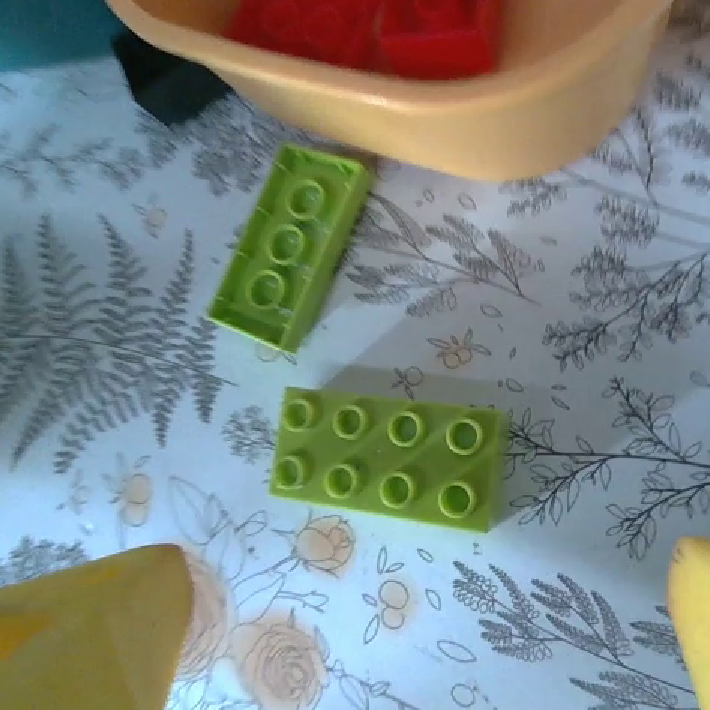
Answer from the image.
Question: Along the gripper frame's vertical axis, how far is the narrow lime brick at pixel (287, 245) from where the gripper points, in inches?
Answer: 0.9 up

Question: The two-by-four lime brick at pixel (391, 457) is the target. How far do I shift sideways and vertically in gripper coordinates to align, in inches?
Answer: 0.4 left / 0.8 down

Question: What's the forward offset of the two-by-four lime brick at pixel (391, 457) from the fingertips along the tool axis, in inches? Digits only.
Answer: 2.4

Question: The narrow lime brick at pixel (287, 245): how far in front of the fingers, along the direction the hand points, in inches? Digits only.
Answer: 4.6

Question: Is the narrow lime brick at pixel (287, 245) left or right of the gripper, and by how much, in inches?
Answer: 1.7 left

